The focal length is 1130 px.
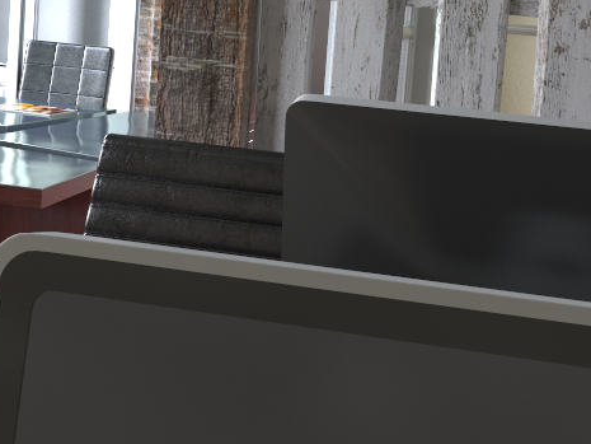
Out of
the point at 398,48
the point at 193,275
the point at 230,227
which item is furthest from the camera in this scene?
the point at 398,48

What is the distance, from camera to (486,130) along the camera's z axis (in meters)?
0.97

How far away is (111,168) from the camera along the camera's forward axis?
1.95 meters

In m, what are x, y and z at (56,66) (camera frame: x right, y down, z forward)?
(-1.09, -0.71, 5.12)

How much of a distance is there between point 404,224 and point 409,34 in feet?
7.98

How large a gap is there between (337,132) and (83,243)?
22.6 inches

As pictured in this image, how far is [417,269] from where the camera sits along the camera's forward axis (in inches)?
39.9

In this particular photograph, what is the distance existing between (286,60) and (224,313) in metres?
1.78

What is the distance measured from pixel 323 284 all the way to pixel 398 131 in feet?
1.89

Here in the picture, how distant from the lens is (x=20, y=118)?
448cm

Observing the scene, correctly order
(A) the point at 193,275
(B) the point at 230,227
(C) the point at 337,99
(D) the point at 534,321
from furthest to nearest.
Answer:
(B) the point at 230,227 > (C) the point at 337,99 > (A) the point at 193,275 > (D) the point at 534,321

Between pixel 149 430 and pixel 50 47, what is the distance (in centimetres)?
488

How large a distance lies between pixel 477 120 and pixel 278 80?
49.1 inches

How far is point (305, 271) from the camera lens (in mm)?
431

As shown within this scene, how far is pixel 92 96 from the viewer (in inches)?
200

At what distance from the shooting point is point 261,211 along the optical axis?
1.89m

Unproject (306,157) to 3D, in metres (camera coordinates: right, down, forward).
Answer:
(0.01, -0.06, 1.02)

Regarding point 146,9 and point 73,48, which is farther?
point 146,9

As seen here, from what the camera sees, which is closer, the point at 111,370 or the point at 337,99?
the point at 111,370

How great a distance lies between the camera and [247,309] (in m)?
0.44

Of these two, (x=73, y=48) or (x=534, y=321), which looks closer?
(x=534, y=321)

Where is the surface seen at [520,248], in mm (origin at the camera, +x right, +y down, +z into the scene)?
(196, 23, 985)

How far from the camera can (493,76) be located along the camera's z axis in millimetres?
2095
